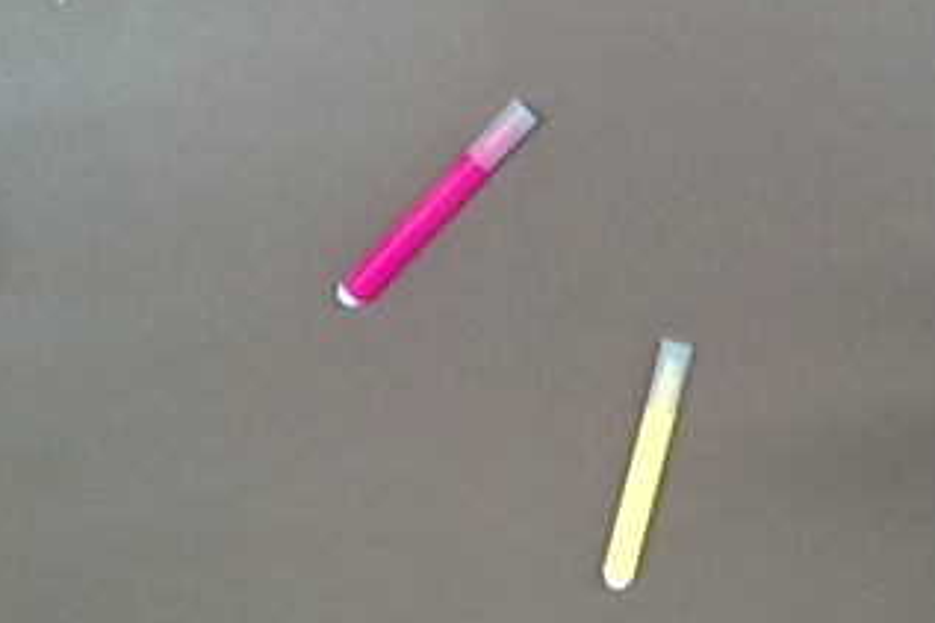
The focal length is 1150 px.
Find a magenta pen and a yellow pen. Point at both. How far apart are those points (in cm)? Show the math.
Magenta pen: pixel (473, 166), depth ≈ 56.3 cm
Yellow pen: pixel (676, 352), depth ≈ 57.8 cm
Gap in the image plane ≈ 13.8 cm
Depth gap = 57.8 - 56.3 = 1.5 cm
Distance = √(gap in the image plane² + depth gap²) = √(13.8² + 1.5²) = 13.9 cm
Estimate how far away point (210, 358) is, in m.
0.586
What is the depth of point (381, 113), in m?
0.568
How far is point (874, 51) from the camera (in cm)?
55.8
